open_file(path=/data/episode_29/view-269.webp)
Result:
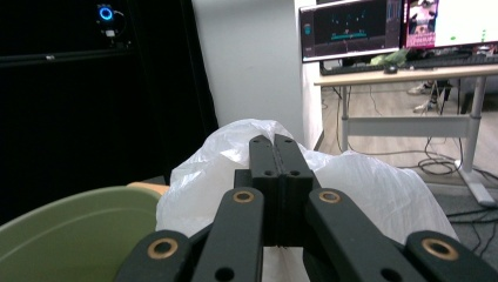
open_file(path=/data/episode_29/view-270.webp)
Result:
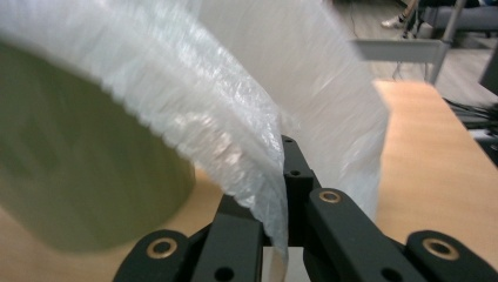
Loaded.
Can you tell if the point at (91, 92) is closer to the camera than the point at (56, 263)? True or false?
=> true
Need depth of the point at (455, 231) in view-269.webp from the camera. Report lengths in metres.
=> about 1.27m
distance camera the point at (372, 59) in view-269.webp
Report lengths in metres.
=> about 1.68m
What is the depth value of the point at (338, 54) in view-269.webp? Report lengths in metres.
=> about 1.69m
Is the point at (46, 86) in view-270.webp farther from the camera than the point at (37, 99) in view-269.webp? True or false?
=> false
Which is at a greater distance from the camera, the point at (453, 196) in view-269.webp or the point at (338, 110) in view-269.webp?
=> the point at (338, 110) in view-269.webp
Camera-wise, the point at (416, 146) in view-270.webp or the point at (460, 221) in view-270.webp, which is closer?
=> the point at (460, 221) in view-270.webp
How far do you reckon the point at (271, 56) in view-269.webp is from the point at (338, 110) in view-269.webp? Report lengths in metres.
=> about 1.88m
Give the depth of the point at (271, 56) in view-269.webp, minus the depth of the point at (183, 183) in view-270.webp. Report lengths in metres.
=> 1.52m
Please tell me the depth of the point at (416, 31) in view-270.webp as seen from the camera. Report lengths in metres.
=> about 2.83m
